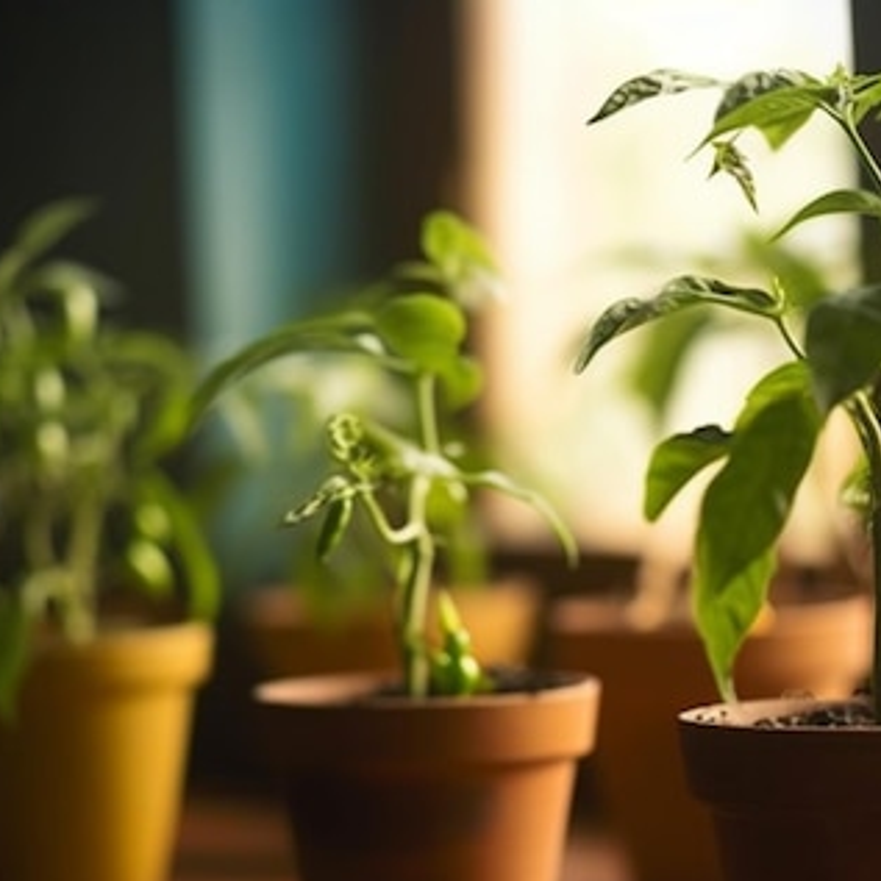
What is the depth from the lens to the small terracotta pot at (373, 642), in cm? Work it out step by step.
Opposite edges: (247, 633), (535, 623)
True span across the line of sight ≈ 14.0 cm
Apparent span = sqrt((535 - 247)^2 + (633 - 623)^2) = 288 px
Focal length ≈ 4040 px
Depth = focal length * true span / apparent span = 4040 * 14.0 / 288 = 196.4 cm
